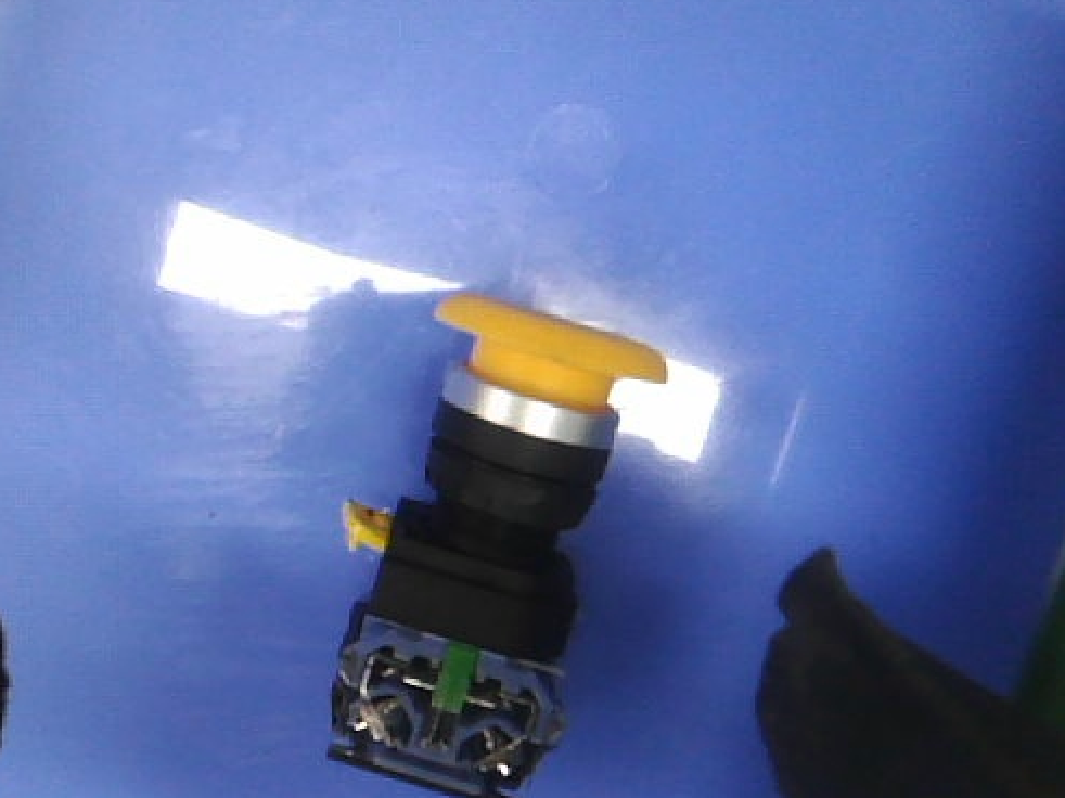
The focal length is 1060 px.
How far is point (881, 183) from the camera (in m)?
0.184
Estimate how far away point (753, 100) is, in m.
0.184
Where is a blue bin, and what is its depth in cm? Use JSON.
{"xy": [31, 495], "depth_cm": 19.6}
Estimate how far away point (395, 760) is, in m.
0.170
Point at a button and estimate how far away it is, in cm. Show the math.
Position in the image: (482, 547)
Endpoints: (411, 780), (536, 311)
Size in pixels = sqrt((536 - 411)^2 + (780 - 311)^2) = 485 px
Actual size: about 7.7 cm
Distance = focal length * actual size / size in pixels = 1060 * 7.7 / 485 = 16.8 cm
